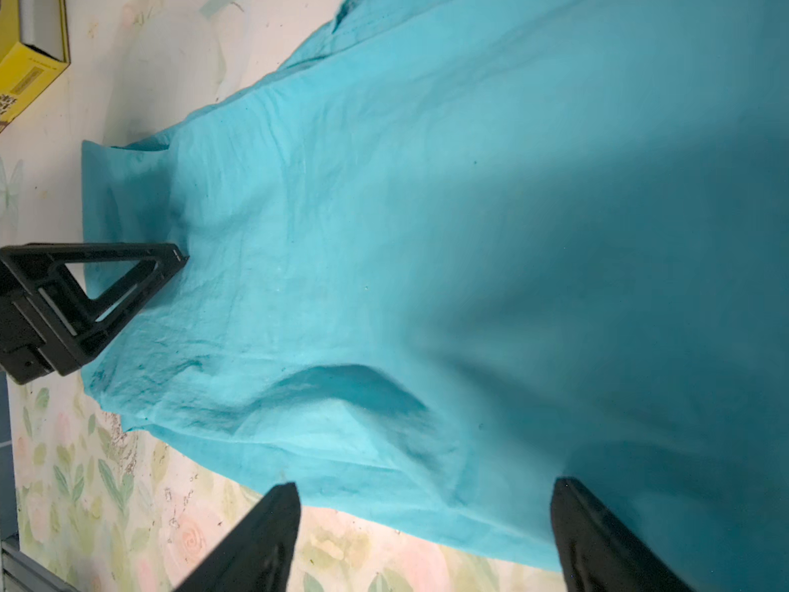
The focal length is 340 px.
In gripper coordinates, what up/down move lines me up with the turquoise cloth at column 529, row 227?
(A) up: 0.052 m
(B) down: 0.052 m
(A) up: 0.052 m
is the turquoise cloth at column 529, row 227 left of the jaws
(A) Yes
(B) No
(B) No
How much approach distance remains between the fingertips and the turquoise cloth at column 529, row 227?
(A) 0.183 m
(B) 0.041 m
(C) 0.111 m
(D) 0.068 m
(D) 0.068 m
